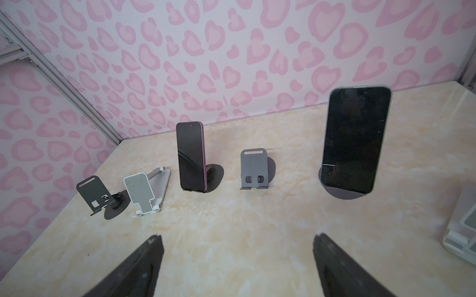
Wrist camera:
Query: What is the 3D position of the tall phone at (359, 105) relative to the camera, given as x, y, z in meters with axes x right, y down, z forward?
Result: (0.169, -0.056, 0.229)
